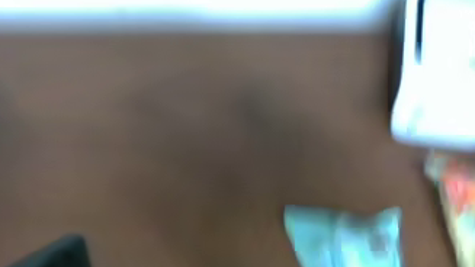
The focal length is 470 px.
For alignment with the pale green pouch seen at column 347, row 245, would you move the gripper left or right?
That's right.
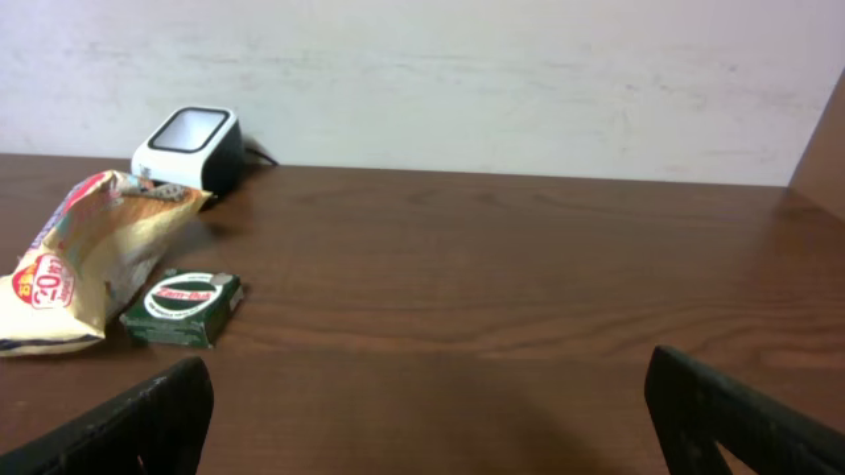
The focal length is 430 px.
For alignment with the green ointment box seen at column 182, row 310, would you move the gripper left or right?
That's left.
